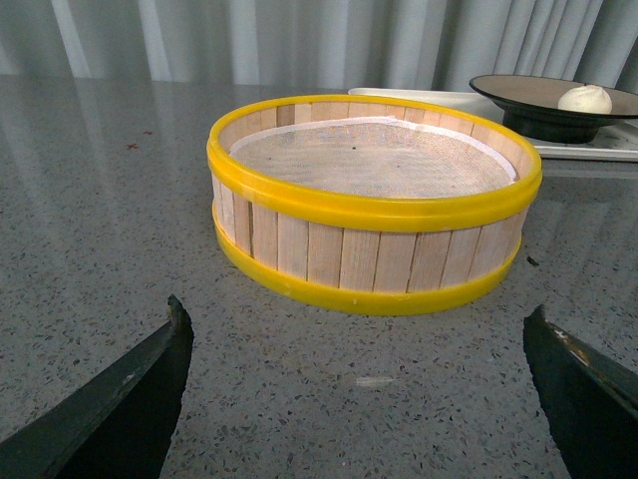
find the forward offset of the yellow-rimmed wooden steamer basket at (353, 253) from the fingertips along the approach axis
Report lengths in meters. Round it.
Around 0.09 meters to go.
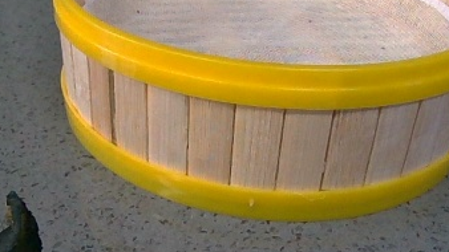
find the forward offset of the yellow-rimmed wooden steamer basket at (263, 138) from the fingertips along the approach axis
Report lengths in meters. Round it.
Around 0.09 meters to go.
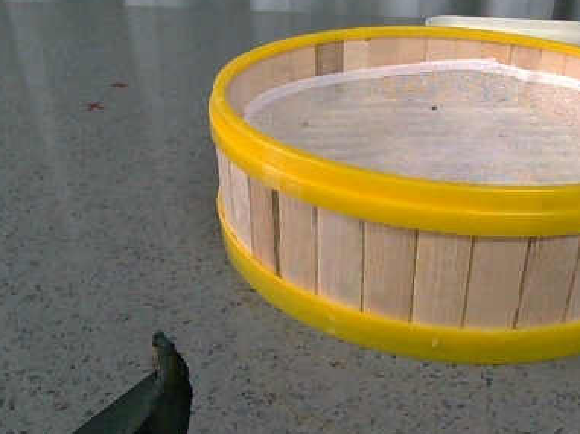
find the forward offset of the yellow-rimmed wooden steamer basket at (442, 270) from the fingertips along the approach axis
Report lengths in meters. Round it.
Around 0.09 meters to go.
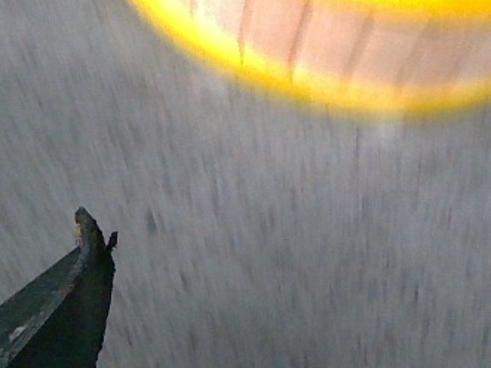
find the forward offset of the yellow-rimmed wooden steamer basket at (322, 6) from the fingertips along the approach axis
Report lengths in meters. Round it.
Around 0.08 meters to go.
